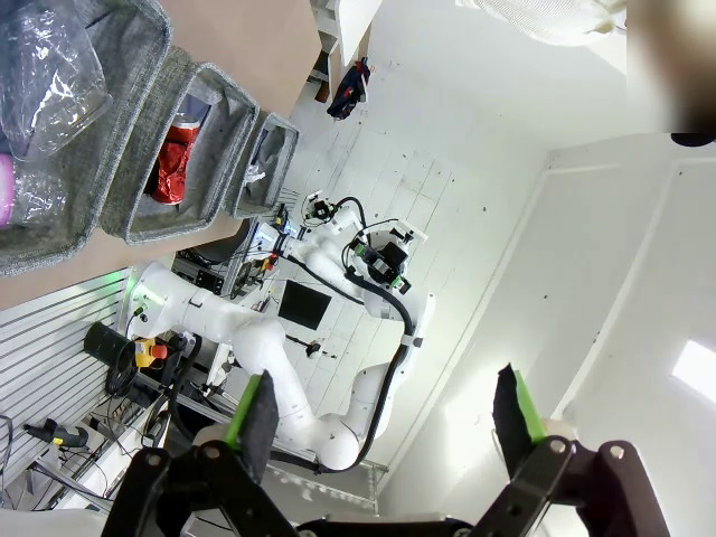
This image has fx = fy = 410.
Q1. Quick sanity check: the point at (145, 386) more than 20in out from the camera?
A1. yes

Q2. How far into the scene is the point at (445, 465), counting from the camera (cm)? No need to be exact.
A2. about 315cm

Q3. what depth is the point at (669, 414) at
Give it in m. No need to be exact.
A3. about 1.38m

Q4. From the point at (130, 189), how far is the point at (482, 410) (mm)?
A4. about 3167mm

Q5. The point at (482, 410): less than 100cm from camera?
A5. no

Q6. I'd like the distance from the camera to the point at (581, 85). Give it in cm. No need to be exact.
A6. about 222cm

